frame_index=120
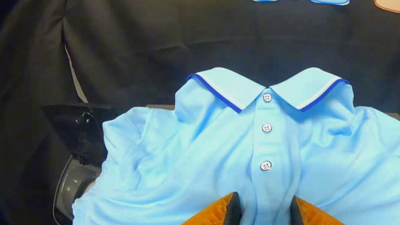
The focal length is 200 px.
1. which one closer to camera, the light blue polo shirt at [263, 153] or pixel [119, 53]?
the light blue polo shirt at [263, 153]
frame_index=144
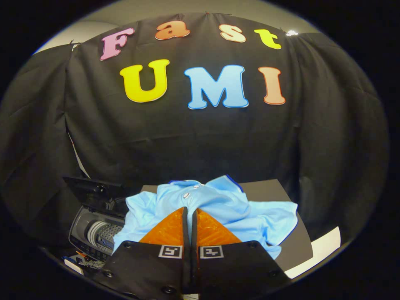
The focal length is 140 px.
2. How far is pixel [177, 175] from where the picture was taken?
about 98.0 centimetres
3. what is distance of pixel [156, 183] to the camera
about 98.9 centimetres
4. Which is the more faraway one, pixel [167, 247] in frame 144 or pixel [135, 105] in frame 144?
pixel [135, 105] in frame 144
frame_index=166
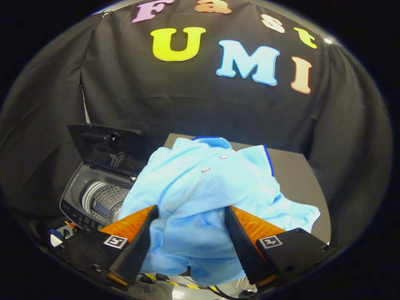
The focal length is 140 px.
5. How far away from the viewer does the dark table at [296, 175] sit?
about 25.0 centimetres
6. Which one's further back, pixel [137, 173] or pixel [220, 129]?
pixel [220, 129]
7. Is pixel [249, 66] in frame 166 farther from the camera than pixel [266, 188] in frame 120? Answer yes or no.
yes
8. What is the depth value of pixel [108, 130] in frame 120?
about 21.0 centimetres
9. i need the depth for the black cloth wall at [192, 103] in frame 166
about 80.0 centimetres
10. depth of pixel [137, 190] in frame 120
about 15.1 centimetres
